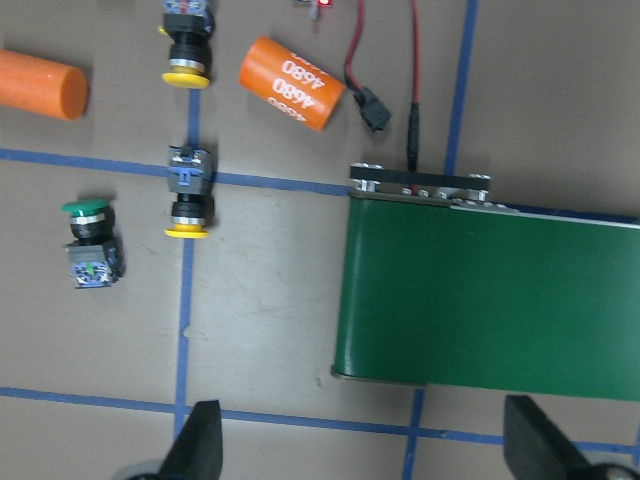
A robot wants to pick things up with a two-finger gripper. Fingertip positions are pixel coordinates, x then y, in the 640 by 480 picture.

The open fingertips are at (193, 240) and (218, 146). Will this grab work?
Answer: Yes

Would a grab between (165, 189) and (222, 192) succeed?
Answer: Yes

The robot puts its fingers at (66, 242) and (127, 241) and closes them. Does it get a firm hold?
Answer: Yes

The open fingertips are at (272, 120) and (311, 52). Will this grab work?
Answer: Yes

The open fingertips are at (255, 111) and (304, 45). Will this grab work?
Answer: Yes

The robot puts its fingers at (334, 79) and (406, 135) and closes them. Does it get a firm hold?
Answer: No

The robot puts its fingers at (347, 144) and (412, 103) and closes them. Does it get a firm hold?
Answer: Yes

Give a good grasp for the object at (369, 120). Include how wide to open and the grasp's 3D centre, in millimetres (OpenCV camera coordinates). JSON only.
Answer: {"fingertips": [[353, 133], [396, 99]], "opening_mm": 49, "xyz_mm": [47, -114, 421]}

